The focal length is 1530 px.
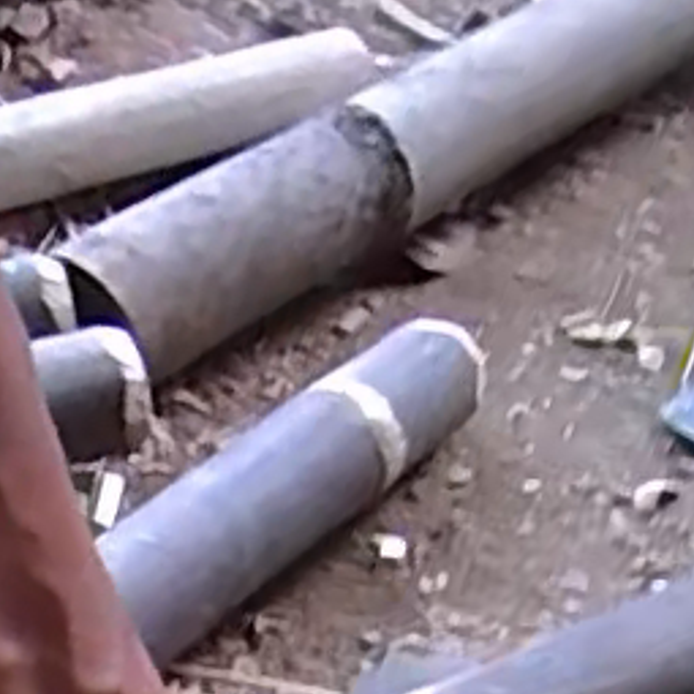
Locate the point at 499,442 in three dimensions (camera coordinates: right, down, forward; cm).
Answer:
(7.0, 4.5, 72.4)

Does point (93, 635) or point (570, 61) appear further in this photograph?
point (570, 61)

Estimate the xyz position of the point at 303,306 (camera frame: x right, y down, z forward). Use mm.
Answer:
(-22, -20, 786)

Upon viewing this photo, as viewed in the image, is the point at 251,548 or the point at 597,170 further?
the point at 597,170

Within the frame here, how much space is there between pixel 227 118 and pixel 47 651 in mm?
552

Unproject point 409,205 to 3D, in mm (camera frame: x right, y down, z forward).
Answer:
(30, -69, 780)

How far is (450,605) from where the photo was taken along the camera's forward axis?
64.2cm

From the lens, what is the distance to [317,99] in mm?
830

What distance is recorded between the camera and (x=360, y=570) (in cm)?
65.6

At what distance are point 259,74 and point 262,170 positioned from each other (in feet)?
0.433

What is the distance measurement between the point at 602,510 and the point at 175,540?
0.213m

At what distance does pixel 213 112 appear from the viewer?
834mm

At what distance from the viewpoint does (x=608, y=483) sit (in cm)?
70.3

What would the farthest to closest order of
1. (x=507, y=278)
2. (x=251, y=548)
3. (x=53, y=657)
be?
(x=507, y=278) > (x=251, y=548) > (x=53, y=657)

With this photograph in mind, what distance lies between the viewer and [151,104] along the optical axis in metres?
0.846

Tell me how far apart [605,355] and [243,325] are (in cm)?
17.9

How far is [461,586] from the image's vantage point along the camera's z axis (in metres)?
0.649

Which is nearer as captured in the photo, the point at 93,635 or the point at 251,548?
the point at 93,635

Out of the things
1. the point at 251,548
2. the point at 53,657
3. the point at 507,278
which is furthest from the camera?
the point at 507,278

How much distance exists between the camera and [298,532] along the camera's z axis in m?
0.615

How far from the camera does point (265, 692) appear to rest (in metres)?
0.587

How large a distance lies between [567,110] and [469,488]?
11.93 inches

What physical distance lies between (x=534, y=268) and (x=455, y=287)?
0.155ft
